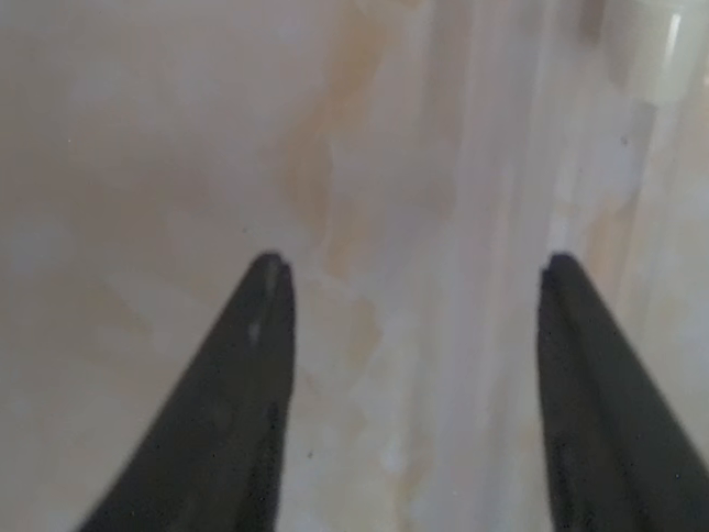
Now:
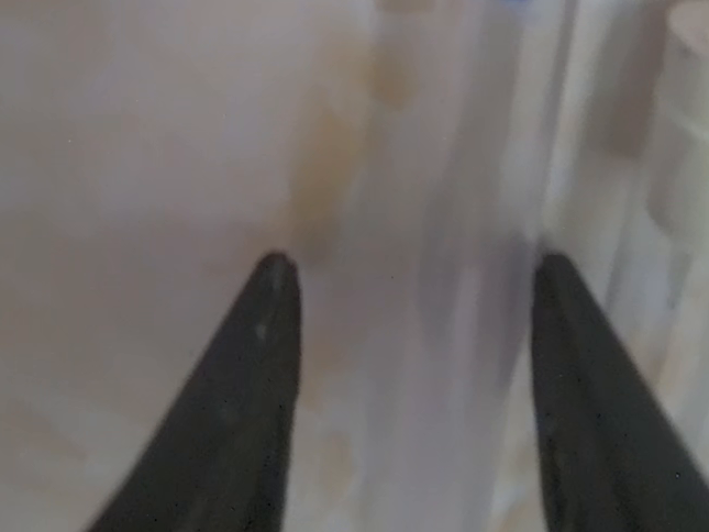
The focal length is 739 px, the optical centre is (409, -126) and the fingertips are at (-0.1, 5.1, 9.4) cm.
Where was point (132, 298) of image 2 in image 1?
[197, 180]
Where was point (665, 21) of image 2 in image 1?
out of view
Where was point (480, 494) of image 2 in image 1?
[479, 357]
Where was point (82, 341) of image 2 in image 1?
[154, 222]
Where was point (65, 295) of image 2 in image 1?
[141, 180]
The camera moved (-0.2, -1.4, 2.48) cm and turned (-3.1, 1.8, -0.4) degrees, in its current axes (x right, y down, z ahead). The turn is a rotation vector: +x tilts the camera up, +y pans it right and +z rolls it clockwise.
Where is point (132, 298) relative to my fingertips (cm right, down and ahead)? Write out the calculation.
Same point in image 1: (197, 180)
Lens distortion: small
Corrected for the turn = (197, 180) rotated by (3.1, -1.8, 0.4) degrees = (174, 135)
Parallax in y = 135 - 298 = -163 px
Pixels from centre = 135 - (-126) = 261 px
Depth = (focal length · move down - pixels from centre · move ahead) / parallax = (739 · (-1.4) - 261 · 2.48) / (-163) = (-1034.6 - 647.28) / (-163) = -1681.88 / (-163) = 10.3 cm
Right of the camera ≈ -3.9 cm
Down from the camera ≈ 5.5 cm
From the fingertips = (right, down, depth) - fingertips = (-3.9, 5.5, 10.3) - (-0.1, 5.1, 9.4) = (-3.8, 0.4, 0.9) cm
Would closing now pinch that exact spot? maybe
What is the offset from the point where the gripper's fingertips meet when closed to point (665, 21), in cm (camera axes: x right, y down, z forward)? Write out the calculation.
Same point in image 1: out of view, so can't triangulate
Depth ≈ 8.5 cm
Right of the camera = (x - centre x) · depth / focal length = (665 - 409) · 8.5 / 739 = 2.9 cm
Down from the camera = (y - centre y) · depth / focal length = (21 - (-126)) · 8.5 / 739 = 1.7 cm
From the fingertips = (right, down, depth) - fingertips = (2.9, 1.7, 8.5) - (-0.1, 5.1, 9.4) = (3.0, -3.4, -0.9) cm
Would closing now pinch that exact spot? no
